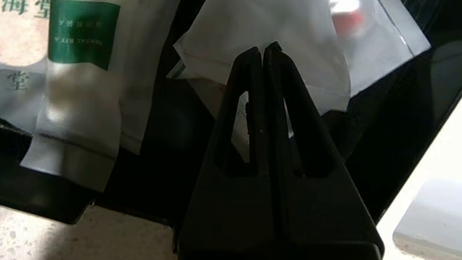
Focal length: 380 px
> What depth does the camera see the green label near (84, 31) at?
It's about 150 millimeters away.
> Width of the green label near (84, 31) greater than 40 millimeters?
no
